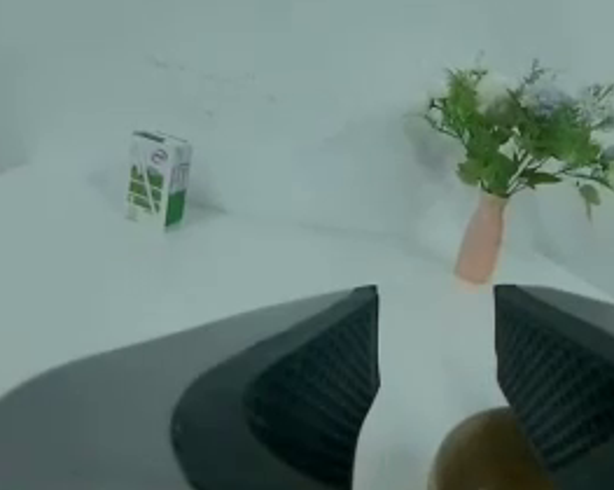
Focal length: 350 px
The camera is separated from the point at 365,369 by 119 millimetres.
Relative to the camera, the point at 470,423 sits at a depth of 200 millimetres.
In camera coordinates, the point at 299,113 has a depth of 517 millimetres.
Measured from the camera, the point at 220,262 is 437 millimetres away.
